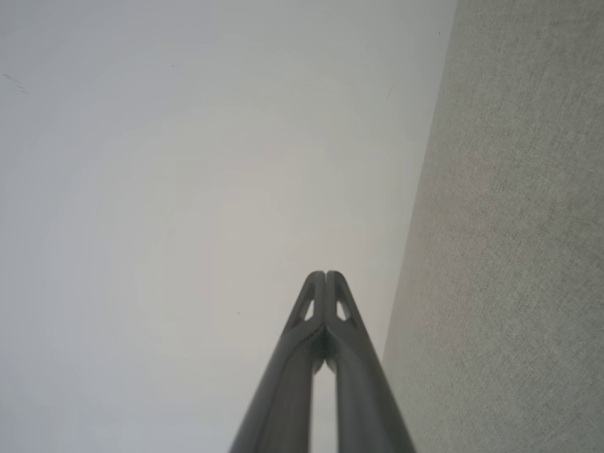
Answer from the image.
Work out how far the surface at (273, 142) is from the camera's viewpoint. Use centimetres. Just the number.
50.9

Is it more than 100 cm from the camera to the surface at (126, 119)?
nope

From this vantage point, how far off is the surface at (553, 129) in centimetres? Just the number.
14.7

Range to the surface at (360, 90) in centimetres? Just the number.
48.4

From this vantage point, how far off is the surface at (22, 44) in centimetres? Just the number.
43.0

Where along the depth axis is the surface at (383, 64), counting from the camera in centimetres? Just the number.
46.9

